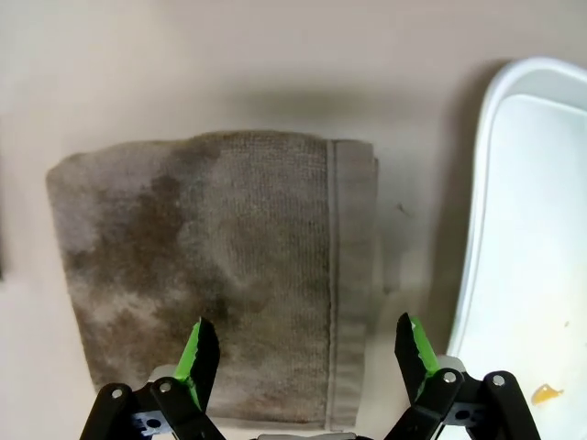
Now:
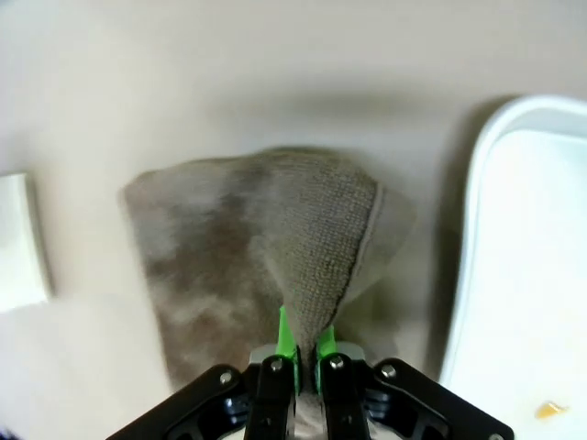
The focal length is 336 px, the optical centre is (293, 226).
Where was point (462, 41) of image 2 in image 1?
[459, 4]
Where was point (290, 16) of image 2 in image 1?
out of view
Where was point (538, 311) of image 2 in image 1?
[537, 289]
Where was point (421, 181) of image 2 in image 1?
[418, 144]
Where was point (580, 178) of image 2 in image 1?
[575, 150]
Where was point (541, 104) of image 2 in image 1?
[544, 67]
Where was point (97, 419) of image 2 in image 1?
[57, 425]
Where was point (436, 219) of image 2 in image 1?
[433, 187]
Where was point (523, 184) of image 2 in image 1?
[522, 152]
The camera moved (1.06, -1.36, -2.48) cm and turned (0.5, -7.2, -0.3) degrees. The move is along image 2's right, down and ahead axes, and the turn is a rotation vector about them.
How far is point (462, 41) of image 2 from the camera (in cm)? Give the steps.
Match in image 1: (459, 4)
Lens distortion: too large to triangulate
Depth ≈ 14.3 cm
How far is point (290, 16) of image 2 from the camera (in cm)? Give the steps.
Match in image 1: out of view, so can't triangulate
Depth ≈ 15.3 cm
